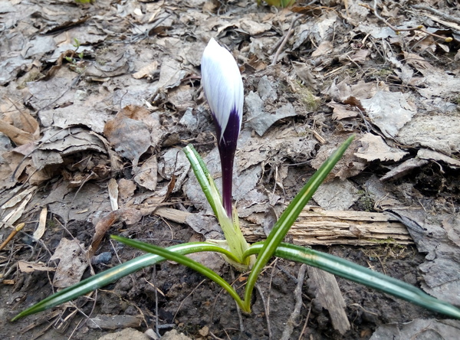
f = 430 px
Question: How long do you think the piece of wood at x=325, y=227 is?
1: 0.21 metres
2: 0.13 metres
Answer: 2: 0.13 metres

Question: Along whichever side is longest, how long is the crocus flower?
1: 0.08 metres
2: 0.04 metres
Answer: 1: 0.08 metres

Question: Is the breadth of the decaying leaf at x=130, y=132 smaller than 0.02 metres?
1: No
2: Yes
Answer: 1: No

Question: Please check if the piece of wood at x=325, y=227's width goes beyond 0.039 metres.
1: Yes
2: No
Answer: 2: No

Question: The narrow green leaf at x=114, y=276 or the piece of wood at x=325, y=227: which one is farther away from the camera?
1: the narrow green leaf
2: the piece of wood
Answer: 2: the piece of wood

